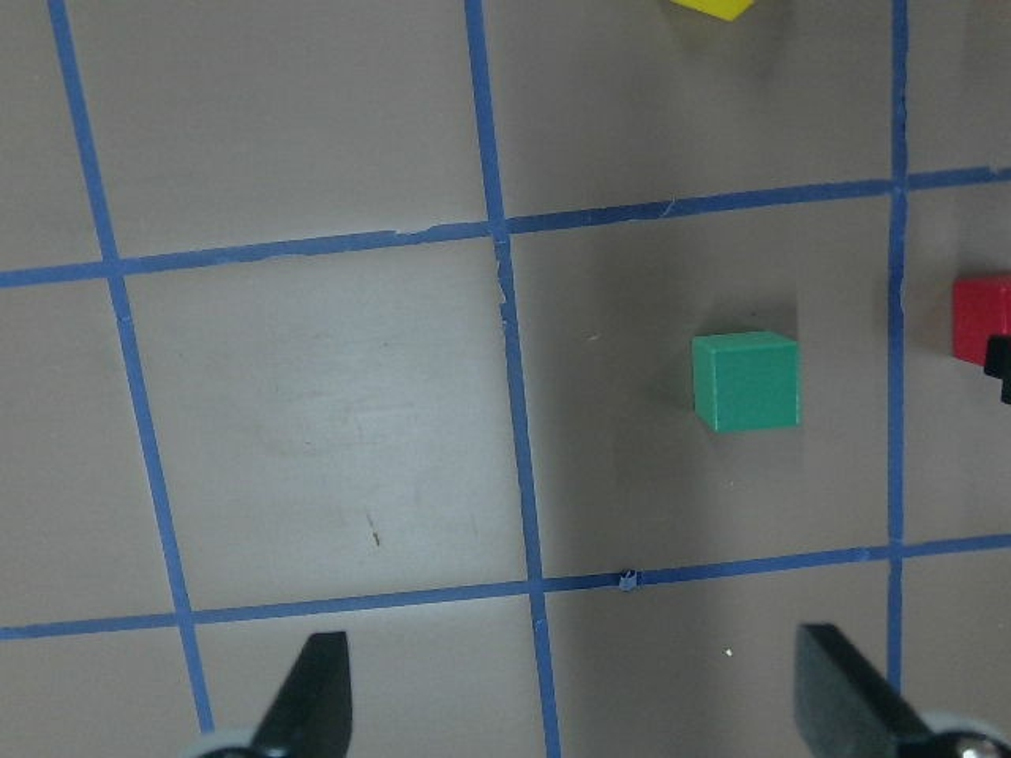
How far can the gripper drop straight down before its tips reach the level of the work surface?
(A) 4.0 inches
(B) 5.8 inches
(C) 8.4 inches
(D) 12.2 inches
D

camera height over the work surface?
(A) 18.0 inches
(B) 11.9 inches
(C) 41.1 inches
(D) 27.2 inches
A

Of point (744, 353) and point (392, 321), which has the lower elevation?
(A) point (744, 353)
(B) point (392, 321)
B

